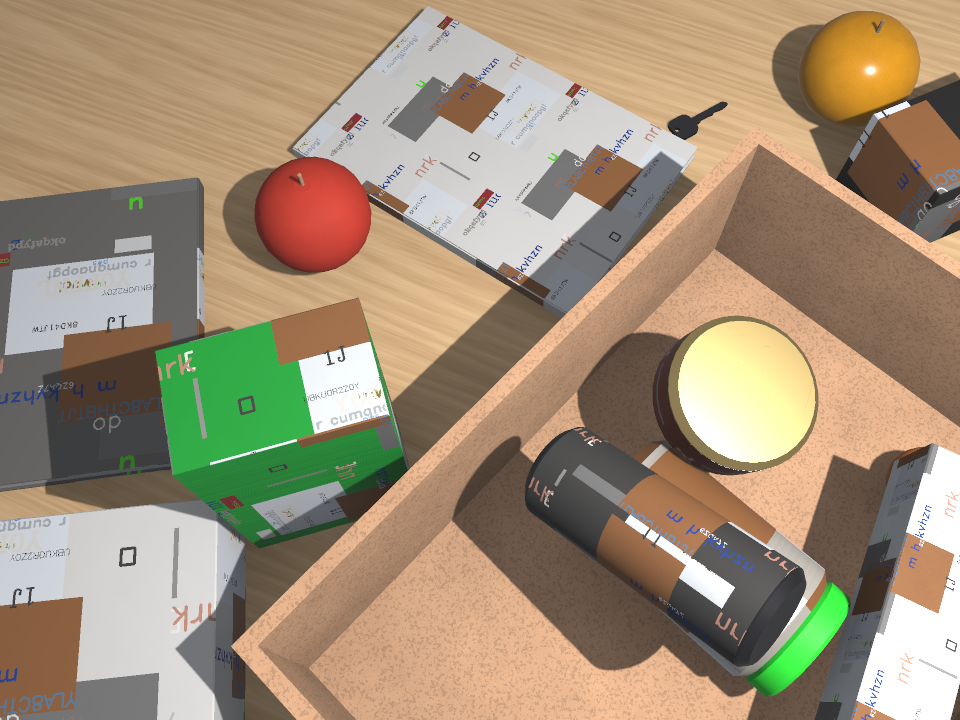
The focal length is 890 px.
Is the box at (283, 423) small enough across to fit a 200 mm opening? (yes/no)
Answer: Yes
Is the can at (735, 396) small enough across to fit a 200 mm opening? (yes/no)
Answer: Yes
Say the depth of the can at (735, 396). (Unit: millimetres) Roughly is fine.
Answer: Roughly 472 mm
